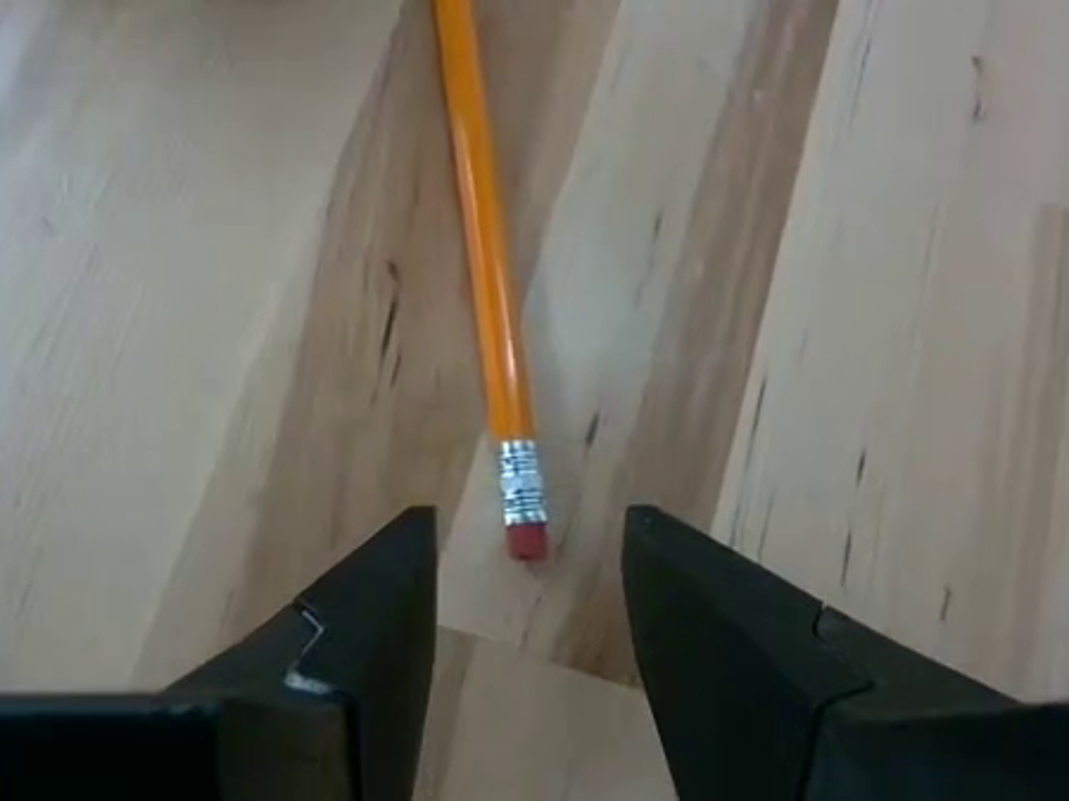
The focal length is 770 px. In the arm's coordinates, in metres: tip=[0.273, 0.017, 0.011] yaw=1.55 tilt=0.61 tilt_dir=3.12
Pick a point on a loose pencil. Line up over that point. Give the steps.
Loose pencil: pixel (473, 217)
Going straight down, the gripper lands at: (533, 561)
Gap right in the image ≈ -0.010 m
Gap up in the image ≈ 0.065 m
Image right, in the arm's axes = (cos(yaw), sin(yaw)) = (cos(1.55), sin(1.55)) = (0.021, 1.000)
Image up, in the arm's axes = (-sin(yaw), cos(yaw)) = (-1.000, 0.021)
Move = gap right × image right + gap up × image up = -0.010 × (0.021, 1.000) + 0.065 × (-1.000, 0.021) = (-0.065, -0.009) m
New position = tip + move = (0.273, 0.017) + (-0.065, -0.009) = (0.208, 0.008) m
Distance to move = √((-0.065)² + (-0.009)²) = 0.066 m
Already lined up (within 0.02 m)? 0.066 ≥ 0.02, so no
